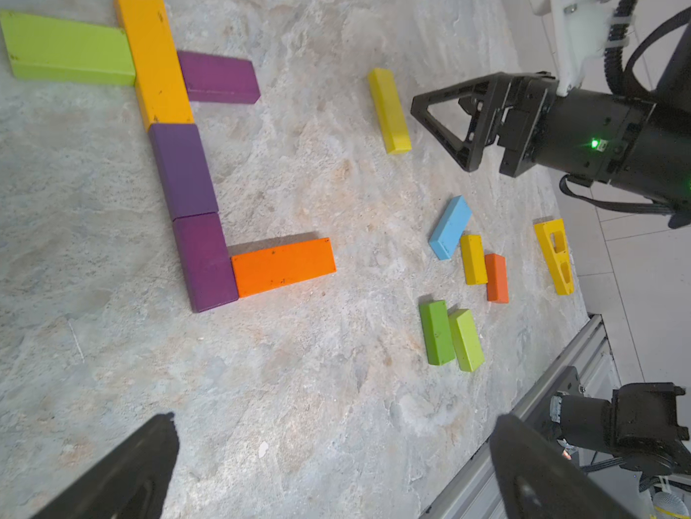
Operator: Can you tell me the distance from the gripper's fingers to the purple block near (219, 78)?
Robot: 23.6 centimeters away.
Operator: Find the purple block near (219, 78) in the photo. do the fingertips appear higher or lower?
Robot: In the photo, the fingertips appear lower than the purple block near (219, 78).
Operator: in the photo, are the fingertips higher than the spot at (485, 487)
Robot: Yes.
